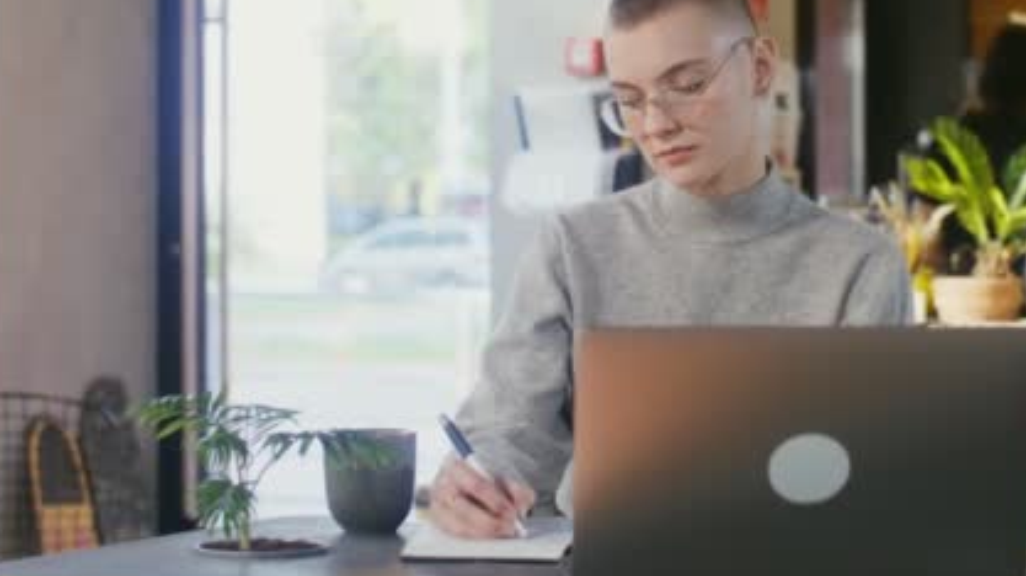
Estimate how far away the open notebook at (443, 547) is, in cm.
243.9
